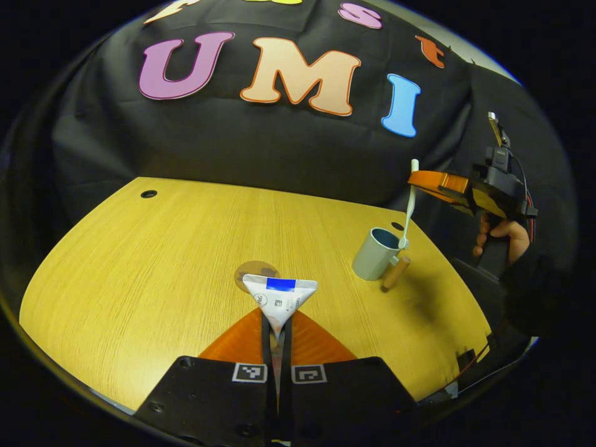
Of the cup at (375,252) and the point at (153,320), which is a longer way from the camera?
cup at (375,252)
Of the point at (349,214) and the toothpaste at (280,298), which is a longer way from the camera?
point at (349,214)
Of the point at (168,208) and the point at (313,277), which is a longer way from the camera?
point at (168,208)
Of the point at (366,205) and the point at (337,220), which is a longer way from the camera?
point at (366,205)
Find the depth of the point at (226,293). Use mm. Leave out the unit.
291
